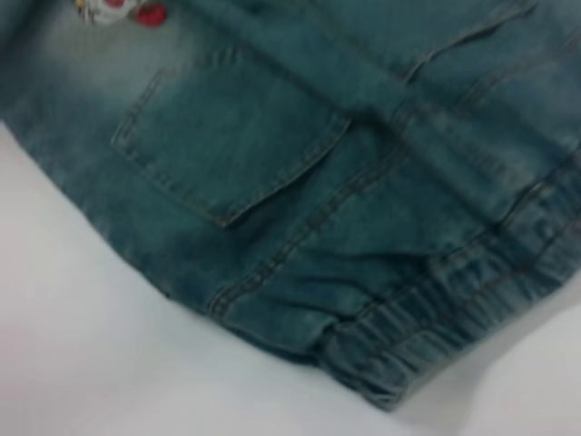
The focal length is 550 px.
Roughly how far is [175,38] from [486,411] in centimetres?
32.0

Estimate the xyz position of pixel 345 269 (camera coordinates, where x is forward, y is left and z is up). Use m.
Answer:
(0.291, -0.026, -0.026)

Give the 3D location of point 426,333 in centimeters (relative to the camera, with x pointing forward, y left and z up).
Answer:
(26.7, -6.3, -5.5)

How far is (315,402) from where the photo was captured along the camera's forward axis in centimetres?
26.7

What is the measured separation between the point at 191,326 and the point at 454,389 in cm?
13.7

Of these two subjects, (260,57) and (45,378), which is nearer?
(45,378)

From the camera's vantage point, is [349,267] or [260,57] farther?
[260,57]

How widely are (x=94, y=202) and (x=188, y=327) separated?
104 millimetres

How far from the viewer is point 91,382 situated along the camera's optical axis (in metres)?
0.290

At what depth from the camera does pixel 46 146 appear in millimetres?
369

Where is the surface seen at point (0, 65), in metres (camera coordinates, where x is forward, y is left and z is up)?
(0.423, 0.225, 0.117)

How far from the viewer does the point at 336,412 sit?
0.866 ft

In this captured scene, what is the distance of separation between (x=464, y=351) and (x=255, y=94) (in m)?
0.204

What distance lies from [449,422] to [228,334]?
0.383 ft

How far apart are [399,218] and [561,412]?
11.8 centimetres

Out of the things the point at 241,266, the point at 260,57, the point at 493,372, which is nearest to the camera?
the point at 493,372

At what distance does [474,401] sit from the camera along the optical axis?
0.846 feet

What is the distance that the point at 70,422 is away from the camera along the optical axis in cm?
28.2

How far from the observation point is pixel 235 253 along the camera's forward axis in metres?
0.309

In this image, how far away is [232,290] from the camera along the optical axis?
0.296 metres

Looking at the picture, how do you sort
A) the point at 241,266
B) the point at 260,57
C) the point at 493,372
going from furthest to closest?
the point at 260,57, the point at 241,266, the point at 493,372

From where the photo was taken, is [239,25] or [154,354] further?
[239,25]

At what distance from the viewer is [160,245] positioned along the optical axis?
12.47 inches
